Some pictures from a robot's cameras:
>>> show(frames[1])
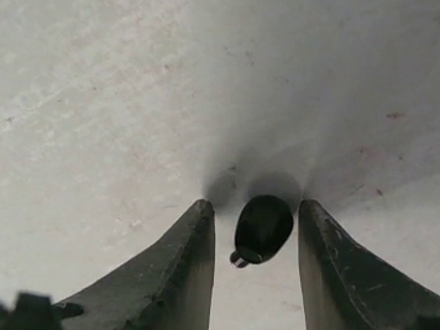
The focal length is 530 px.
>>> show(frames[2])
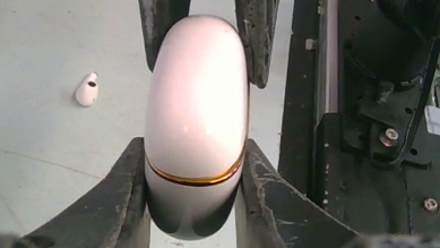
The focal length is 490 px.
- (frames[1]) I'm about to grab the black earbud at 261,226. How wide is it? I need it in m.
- The black earbud at 261,226: about 0.015 m.
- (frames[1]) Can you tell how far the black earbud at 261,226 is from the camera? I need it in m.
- 0.143 m from the camera.
